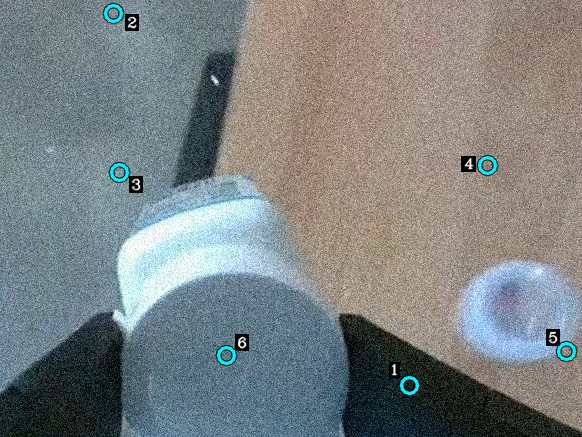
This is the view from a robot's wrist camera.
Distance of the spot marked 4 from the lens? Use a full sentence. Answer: The distance between the lens and the spot marked 4 is 268 millimeters.
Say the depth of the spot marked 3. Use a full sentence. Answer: Along the camera's viewing axis, the spot marked 3 is 1416 millimeters out.
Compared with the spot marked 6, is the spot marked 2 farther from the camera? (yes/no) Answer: Yes.
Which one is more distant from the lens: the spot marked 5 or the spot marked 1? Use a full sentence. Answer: Looking at the spot marked 5 and the spot marked 1, the one further back is the spot marked 5.
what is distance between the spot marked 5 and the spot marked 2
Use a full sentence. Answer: The distance of the spot marked 5 from the spot marked 2 is about 1528 millimeters.
